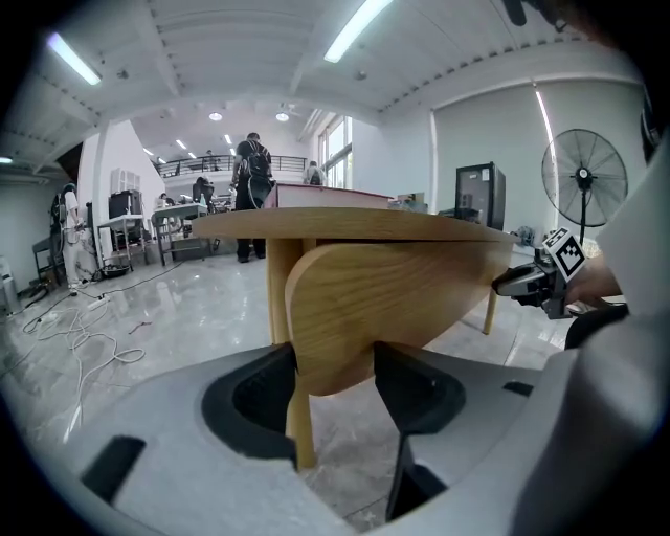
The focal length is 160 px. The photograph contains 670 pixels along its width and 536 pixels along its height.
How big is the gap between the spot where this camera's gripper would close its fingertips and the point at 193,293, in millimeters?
1318

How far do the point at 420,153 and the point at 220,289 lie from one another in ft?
10.83

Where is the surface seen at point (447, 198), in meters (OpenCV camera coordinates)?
(1.808, -1.081, 2.086)

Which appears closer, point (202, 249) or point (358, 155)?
point (202, 249)

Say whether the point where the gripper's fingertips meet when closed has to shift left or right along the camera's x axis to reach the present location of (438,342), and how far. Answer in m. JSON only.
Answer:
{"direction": "right", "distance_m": 0.417}

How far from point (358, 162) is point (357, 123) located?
1.18 metres

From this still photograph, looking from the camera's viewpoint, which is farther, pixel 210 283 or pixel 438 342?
pixel 210 283

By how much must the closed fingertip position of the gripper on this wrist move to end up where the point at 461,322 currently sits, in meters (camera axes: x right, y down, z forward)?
(0.625, 0.231, 0.526)

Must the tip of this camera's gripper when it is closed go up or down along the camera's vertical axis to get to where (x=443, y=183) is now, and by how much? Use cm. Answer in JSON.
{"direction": "up", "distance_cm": 139.1}

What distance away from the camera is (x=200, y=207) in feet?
5.60

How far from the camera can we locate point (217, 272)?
137.7 cm

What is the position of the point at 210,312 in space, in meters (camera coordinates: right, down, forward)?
(-0.682, 0.258, 0.727)

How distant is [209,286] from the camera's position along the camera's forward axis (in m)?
1.06

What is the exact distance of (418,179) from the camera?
2315 mm

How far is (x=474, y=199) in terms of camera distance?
1.08m

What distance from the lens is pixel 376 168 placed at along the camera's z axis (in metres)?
3.19

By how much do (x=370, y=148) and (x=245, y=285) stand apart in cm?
398.8

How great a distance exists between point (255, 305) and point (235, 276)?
25.11 inches

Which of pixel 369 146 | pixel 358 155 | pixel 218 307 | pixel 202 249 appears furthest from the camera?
pixel 358 155

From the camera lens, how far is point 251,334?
0.61m

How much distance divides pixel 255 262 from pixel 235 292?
0.86m

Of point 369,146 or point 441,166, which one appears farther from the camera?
point 369,146

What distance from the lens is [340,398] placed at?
366mm

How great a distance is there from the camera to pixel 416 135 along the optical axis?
6.880ft

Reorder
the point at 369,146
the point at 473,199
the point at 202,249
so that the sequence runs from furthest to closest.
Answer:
the point at 369,146, the point at 202,249, the point at 473,199

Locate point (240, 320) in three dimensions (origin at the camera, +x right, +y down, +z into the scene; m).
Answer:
(-0.464, 0.272, 0.691)

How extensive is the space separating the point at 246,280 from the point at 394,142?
349.9 cm
